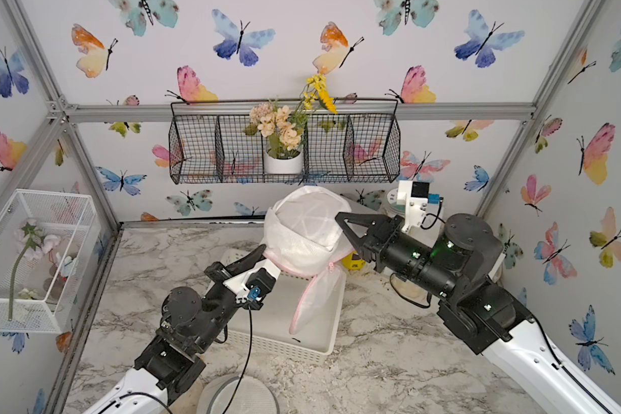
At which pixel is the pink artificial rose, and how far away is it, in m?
(32, 243), 0.757 m
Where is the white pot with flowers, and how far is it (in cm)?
(279, 127), 82.5 cm
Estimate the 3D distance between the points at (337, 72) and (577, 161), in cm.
57.4
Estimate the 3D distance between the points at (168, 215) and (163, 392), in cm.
84.5
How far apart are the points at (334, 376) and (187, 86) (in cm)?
79.5
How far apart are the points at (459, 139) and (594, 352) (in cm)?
60.5
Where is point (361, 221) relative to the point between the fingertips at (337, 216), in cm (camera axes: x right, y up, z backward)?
3.6, -1.0, 1.5
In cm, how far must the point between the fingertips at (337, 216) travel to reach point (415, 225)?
12.0
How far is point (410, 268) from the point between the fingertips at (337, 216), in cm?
14.4
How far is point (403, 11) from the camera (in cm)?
81.4
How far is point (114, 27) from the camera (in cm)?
82.9
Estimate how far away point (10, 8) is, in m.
0.76
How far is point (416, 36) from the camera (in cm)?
84.5
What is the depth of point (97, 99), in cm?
94.4
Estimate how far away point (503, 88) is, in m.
0.94
